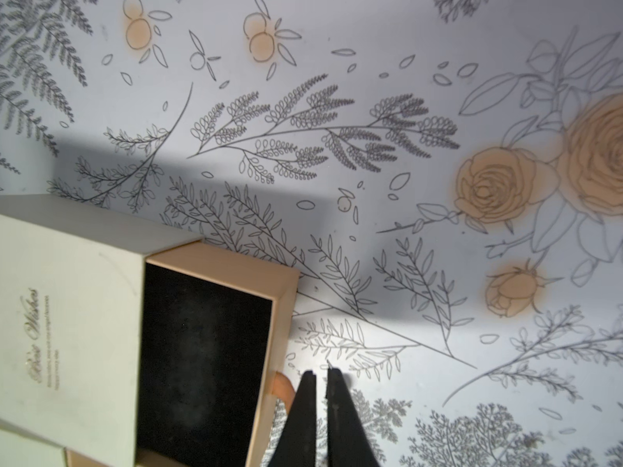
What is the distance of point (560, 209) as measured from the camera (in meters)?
0.093

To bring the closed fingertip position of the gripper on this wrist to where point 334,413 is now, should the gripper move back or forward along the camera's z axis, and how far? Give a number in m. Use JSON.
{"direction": "back", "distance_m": 0.022}

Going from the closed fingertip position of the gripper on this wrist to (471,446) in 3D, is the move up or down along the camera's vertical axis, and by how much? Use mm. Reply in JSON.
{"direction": "down", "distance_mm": 37}

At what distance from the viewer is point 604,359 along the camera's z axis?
0.318 ft

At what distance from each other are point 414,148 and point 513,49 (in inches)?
1.68

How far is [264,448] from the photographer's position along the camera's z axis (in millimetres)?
120

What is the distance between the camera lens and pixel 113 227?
0.113 meters

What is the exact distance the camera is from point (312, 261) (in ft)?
0.382

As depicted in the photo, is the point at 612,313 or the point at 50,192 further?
the point at 50,192

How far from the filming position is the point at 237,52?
0.109 m

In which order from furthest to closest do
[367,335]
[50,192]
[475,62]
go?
[50,192]
[367,335]
[475,62]

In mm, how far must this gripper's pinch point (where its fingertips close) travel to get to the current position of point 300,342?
31

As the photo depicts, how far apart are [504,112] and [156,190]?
14.8 centimetres

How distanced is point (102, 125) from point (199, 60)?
5.8 cm

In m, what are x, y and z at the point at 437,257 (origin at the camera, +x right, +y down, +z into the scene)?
(0.051, 0.009, 0.104)

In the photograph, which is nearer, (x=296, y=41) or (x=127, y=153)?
(x=296, y=41)

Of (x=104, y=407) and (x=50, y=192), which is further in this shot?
(x=50, y=192)

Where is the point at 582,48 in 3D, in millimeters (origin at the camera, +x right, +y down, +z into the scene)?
(89, -57, 84)

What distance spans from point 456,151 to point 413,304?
59mm

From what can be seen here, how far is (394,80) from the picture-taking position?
0.320ft

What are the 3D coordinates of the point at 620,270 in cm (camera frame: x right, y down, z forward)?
(11.2, 1.2, 9.1)

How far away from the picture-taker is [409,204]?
0.340 ft

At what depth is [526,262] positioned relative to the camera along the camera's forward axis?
0.320 feet

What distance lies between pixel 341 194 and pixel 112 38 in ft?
0.397

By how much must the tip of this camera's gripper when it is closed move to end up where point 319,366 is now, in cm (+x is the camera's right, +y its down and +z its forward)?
(0.1, 0.7, 2.9)

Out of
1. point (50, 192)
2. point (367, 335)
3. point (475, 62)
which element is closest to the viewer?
point (475, 62)

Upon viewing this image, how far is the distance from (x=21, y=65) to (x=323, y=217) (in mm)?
164
